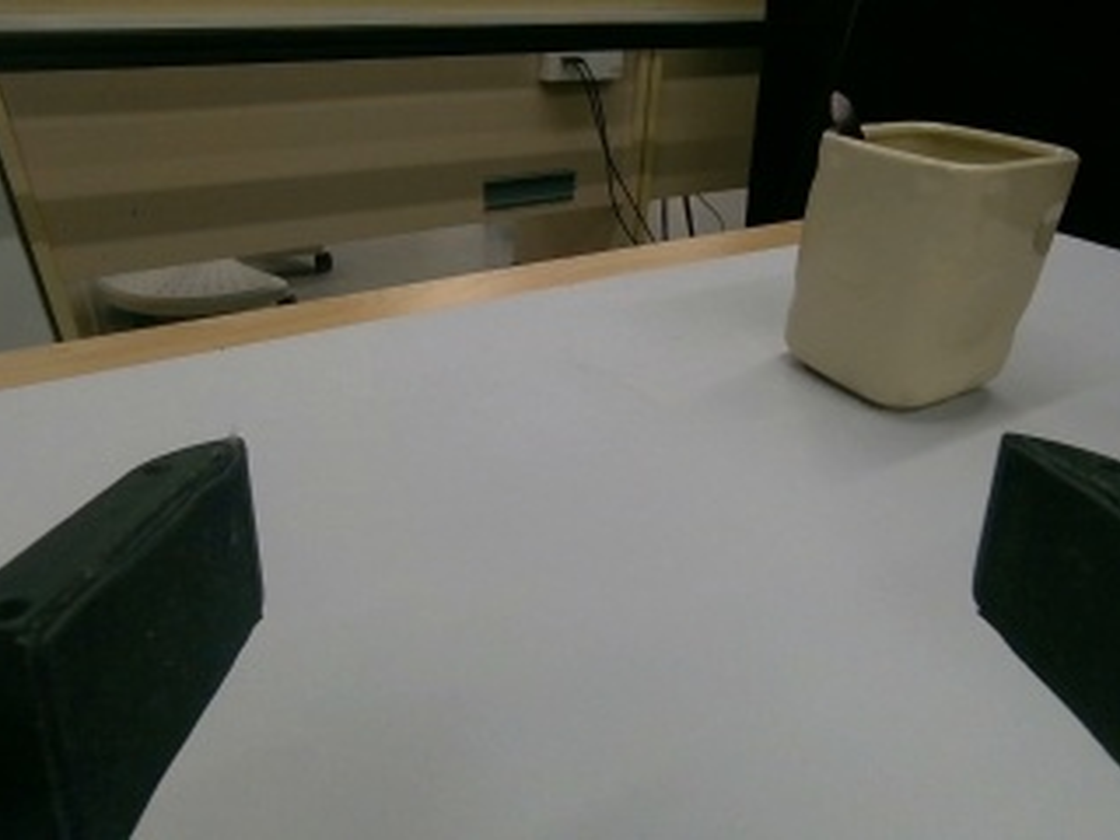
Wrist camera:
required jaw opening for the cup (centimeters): 9.9
